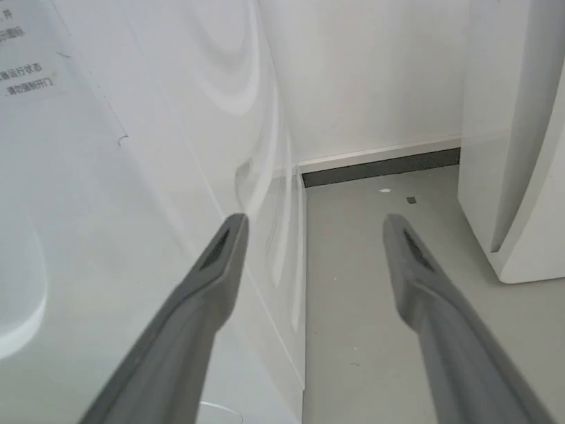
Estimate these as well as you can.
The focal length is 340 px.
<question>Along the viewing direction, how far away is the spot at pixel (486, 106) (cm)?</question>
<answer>About 42.0 cm.</answer>
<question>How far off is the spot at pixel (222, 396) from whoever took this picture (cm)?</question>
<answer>About 35.2 cm.</answer>
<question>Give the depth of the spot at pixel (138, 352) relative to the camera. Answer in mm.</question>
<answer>About 68 mm.</answer>
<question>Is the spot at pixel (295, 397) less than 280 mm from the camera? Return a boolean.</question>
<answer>False</answer>
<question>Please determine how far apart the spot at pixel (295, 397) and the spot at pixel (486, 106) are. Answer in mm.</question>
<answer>About 431 mm.</answer>
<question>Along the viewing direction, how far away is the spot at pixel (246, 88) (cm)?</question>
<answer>About 40.0 cm.</answer>
